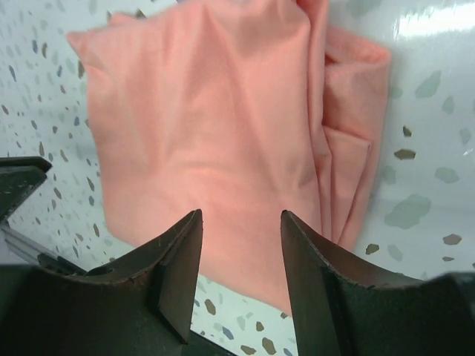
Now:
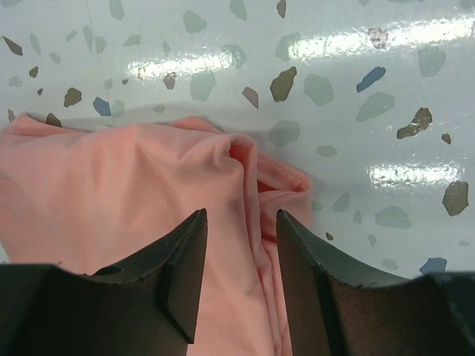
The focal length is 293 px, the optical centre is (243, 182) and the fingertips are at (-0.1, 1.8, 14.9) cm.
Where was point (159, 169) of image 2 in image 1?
[223, 36]
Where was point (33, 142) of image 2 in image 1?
[121, 26]
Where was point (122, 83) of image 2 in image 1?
out of view
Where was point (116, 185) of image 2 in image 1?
[182, 56]
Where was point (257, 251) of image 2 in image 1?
[316, 132]
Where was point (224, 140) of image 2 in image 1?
out of view
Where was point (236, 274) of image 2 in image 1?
[291, 164]
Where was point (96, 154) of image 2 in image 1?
[169, 25]
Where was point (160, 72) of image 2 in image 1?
out of view
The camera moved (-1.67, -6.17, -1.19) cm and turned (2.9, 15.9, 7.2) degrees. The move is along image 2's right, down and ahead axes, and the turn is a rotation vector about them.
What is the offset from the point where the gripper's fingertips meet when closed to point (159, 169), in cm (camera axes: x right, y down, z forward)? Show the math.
In image 1: (223, 36)
Lens distortion: small
Without the rotation = (223, 36) rotated by (-2.9, -15.9, -7.2) degrees = (121, 54)
Parallax in y = 54 - 169 = -115 px
Pixels from centre = 54 - 182 = -128 px
Depth = (focal length * move down - pixels from centre * move ahead) / parallax = (293 * (-6.17) - (-128) * (-1.19)) / (-115) = (-1807.81 - 152.32) / (-115) = -1960.13 / (-115) = 17.0 cm
Right of the camera = (x - centre x) * depth / focal length = (159 - 243) * 17.0 / 293 = -4.9 cm
Down from the camera = (y - centre y) * depth / focal length = (169 - 182) * 17.0 / 293 = -0.8 cm
From the fingertips = (right, down, depth) - fingertips = (-4.9, -0.8, 17.0) - (-0.1, 1.8, 14.9) = (-4.8, -2.6, 2.1) cm
Between the fingers? no
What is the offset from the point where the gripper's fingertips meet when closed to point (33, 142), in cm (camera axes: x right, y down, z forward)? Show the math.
In image 1: (121, 26)
Lens distortion: small
Without the rotation = (121, 26) rotated by (-2.9, -15.9, -7.2) degrees = (-7, 42)
Parallax in y = 42 - 142 = -100 px
Pixels from centre = 42 - 182 = -140 px
Depth = (focal length * move down - pixels from centre * move ahead) / parallax = (293 * (-6.17) - (-140) * (-1.19)) / (-100) = (-1807.81 - 166.6) / (-100) = -1974.41 / (-100) = 19.7 cm
Right of the camera ≈ -14.3 cm
Down from the camera ≈ -2.8 cm
From the fingertips = (right, down, depth) - fingertips = (-14.3, -2.8, 19.7) - (-0.1, 1.8, 14.9) = (-14.2, -4.6, 4.8) cm
Between the fingers? no
